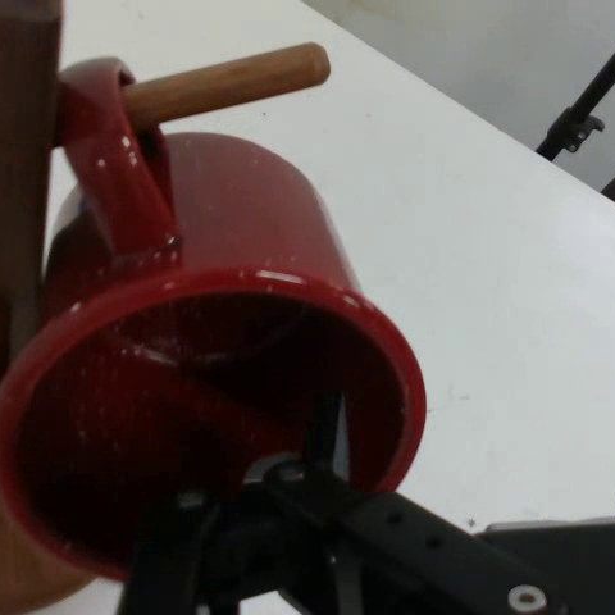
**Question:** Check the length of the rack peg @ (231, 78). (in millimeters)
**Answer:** My estimate is 45 mm.

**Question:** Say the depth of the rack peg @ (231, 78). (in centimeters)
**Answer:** Somewhere near 16.9 cm.

